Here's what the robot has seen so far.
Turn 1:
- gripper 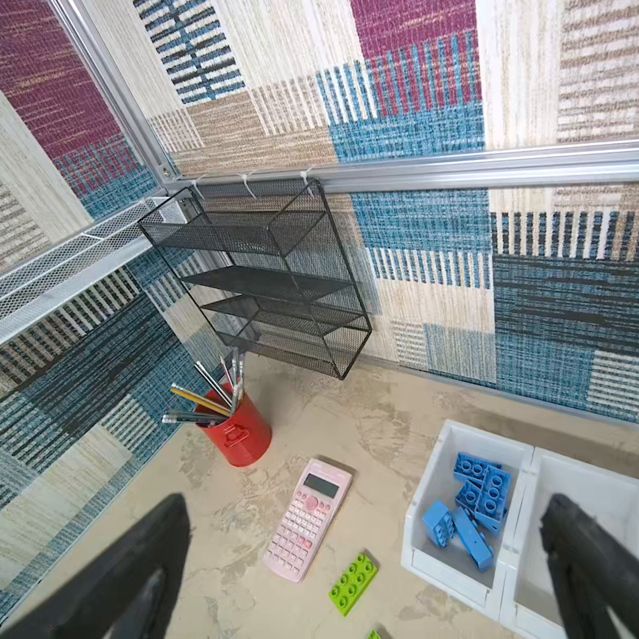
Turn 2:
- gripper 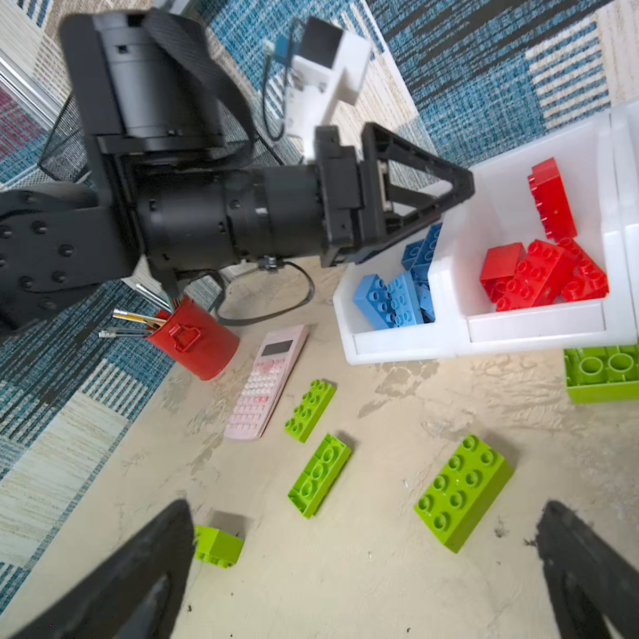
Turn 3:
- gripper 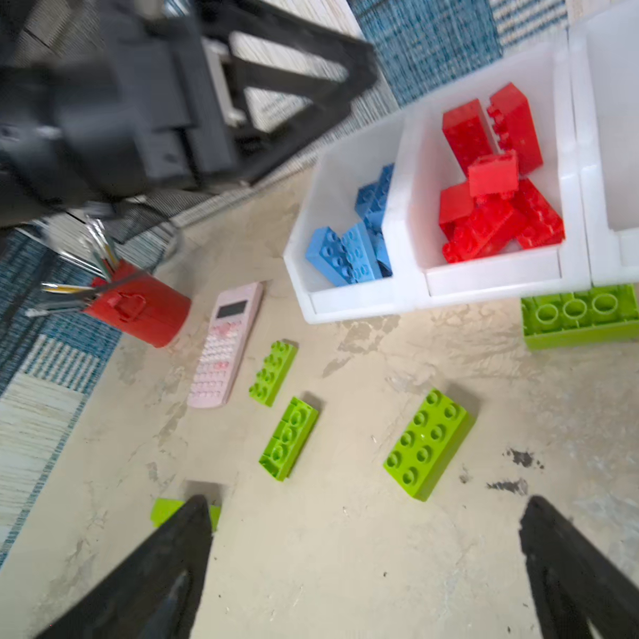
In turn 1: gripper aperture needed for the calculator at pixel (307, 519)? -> That'd be about 0.072 metres.
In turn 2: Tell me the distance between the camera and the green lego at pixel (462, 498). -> The depth is 0.226 metres.
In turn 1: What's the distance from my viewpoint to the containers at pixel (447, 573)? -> Estimated at 0.423 metres.
